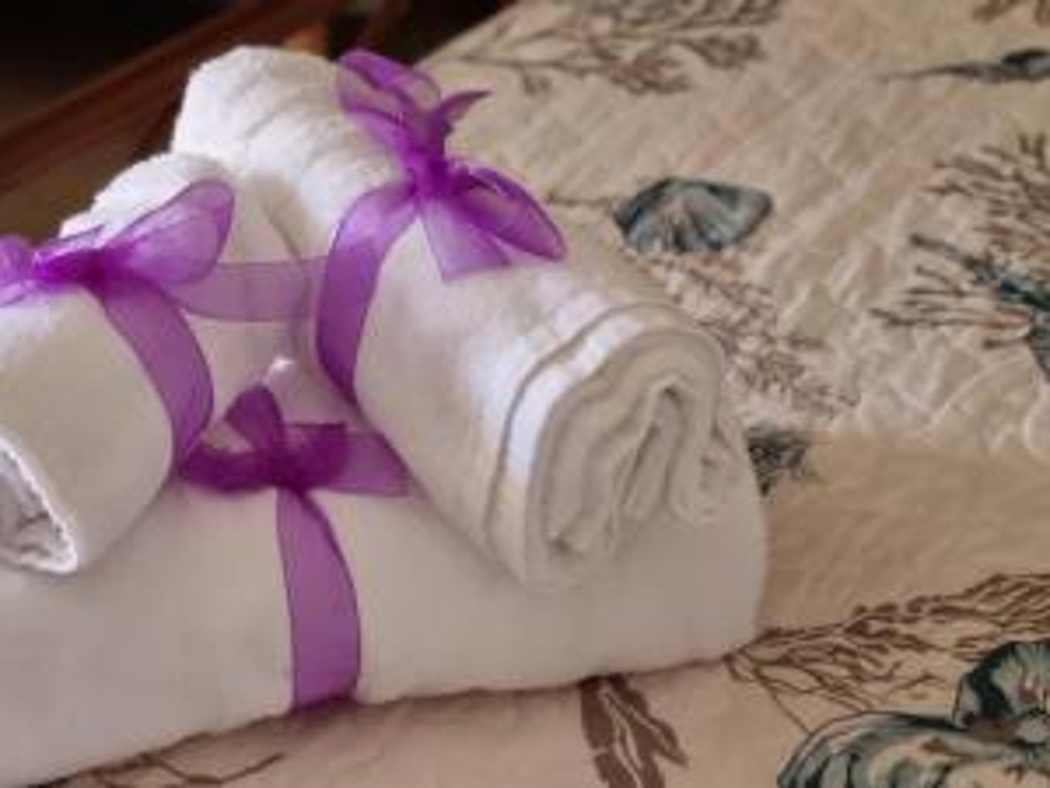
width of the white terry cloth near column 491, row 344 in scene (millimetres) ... 114
